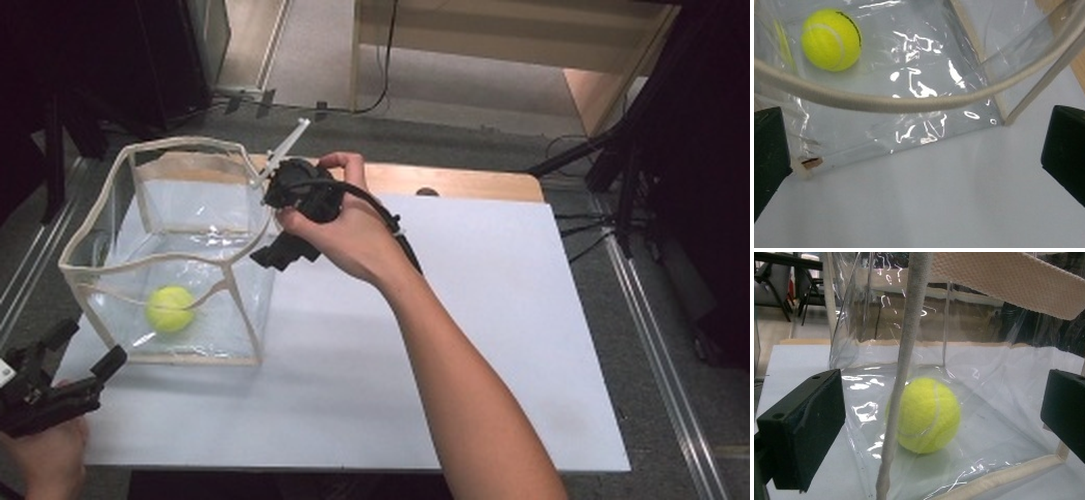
**Give the depth of the ball at (831, 39) relative to the camera.**
255 millimetres

**Need depth of the spot at pixel (993, 97) from the camera.**
320 millimetres

**How far does the camera sit from the spot at pixel (1078, 243)?**
293 millimetres

**Is the distance from the camera to the spot at pixel (1084, 45) smaller than the distance from the camera to the spot at pixel (1020, 208)? Write 1 for yes and 0 for no.**
1

